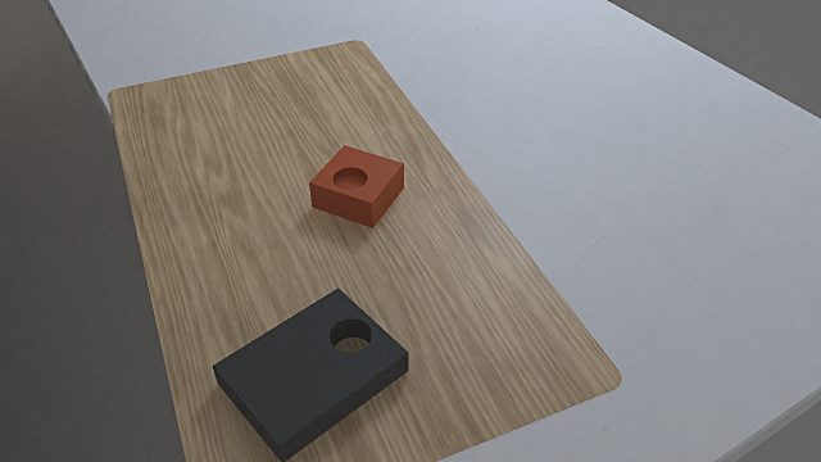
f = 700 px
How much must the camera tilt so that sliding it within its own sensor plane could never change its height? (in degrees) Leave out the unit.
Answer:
46
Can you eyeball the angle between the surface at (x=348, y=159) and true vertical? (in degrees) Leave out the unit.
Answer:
90
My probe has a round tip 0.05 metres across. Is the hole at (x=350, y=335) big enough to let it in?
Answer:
no
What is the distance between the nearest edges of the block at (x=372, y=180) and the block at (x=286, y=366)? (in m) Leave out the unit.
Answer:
0.09
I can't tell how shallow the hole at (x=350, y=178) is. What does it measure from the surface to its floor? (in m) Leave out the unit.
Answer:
0.01
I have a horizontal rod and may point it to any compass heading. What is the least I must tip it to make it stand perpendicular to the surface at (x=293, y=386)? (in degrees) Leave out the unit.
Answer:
90
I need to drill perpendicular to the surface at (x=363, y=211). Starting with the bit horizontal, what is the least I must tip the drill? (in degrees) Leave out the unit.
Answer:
0
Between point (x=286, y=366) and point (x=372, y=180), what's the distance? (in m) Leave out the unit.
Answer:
0.20
